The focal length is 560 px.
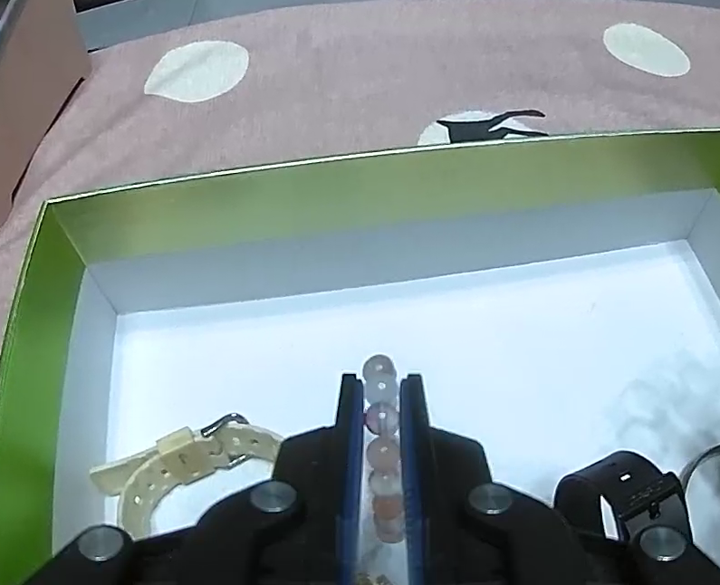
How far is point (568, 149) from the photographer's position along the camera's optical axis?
18.1 cm

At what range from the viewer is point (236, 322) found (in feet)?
0.725

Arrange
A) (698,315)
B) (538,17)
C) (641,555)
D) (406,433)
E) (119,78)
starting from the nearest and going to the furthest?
(641,555) < (406,433) < (698,315) < (119,78) < (538,17)

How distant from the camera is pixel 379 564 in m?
0.168

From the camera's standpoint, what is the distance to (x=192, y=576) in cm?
6.5

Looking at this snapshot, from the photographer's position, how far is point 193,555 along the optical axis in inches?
2.70

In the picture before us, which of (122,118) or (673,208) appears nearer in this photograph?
(673,208)

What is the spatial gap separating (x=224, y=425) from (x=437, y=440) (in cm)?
10.1

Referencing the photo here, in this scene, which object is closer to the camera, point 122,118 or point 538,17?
point 122,118

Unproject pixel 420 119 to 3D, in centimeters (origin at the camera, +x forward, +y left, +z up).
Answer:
(29.8, -3.4, 9.6)

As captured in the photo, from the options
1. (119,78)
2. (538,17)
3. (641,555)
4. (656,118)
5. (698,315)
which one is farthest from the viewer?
(538,17)

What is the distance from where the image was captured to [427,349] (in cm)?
21.4

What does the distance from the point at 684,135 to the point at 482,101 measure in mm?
145

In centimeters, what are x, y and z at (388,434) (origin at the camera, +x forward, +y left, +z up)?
(12.2, -0.6, -3.2)

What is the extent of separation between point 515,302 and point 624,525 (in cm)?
11.9

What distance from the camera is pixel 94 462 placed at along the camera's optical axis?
0.584 feet

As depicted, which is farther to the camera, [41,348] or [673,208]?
[673,208]

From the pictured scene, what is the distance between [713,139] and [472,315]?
0.407 feet

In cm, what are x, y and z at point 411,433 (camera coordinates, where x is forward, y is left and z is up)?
(9.9, -0.9, -2.6)

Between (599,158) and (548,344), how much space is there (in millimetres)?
76

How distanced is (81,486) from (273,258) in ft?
0.358

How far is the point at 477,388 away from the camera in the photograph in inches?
8.05

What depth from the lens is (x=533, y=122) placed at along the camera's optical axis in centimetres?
29.5
